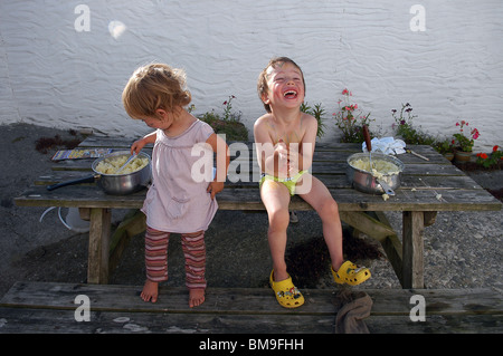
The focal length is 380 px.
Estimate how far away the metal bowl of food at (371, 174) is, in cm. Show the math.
Edges: (346, 171), (403, 171)
Real span ≈ 38.5 cm
Apparent span = 403 - 346 = 57 px
Distance from the camera = focal length · real span / apparent span = 380 · 38.5 / 57 = 256.7 cm
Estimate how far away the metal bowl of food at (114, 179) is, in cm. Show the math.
Edges: (91, 169), (151, 169)
Real span ≈ 39.3 cm
Apparent span = 151 - 91 = 60 px
Distance from the camera = focal length · real span / apparent span = 380 · 39.3 / 60 = 248.9 cm
